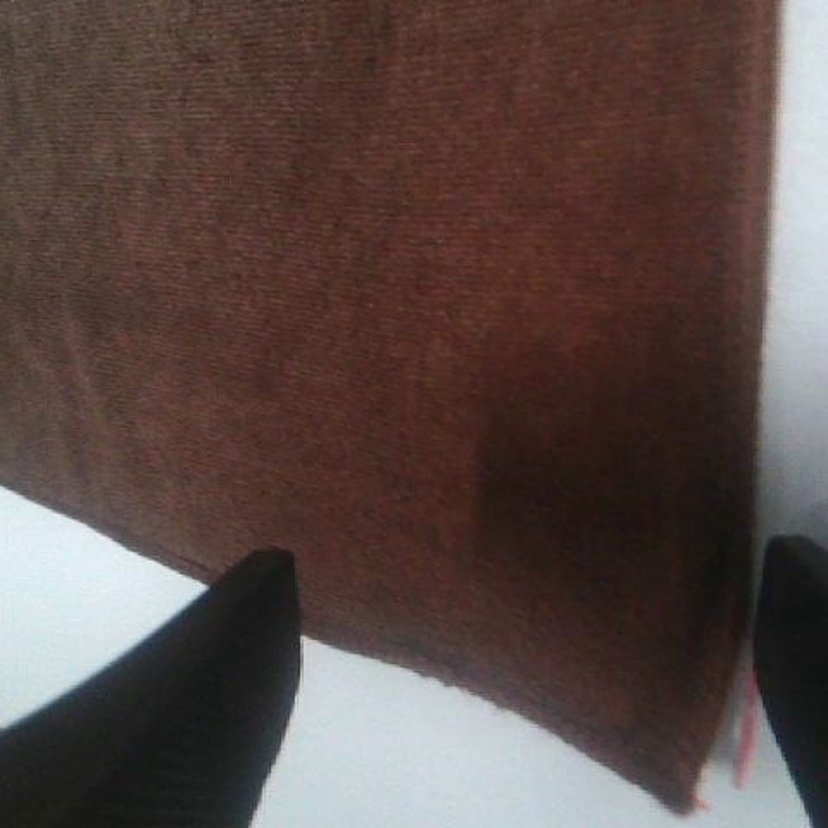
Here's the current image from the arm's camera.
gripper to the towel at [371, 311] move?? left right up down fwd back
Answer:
Left by 24 mm, up by 33 mm and forward by 35 mm.
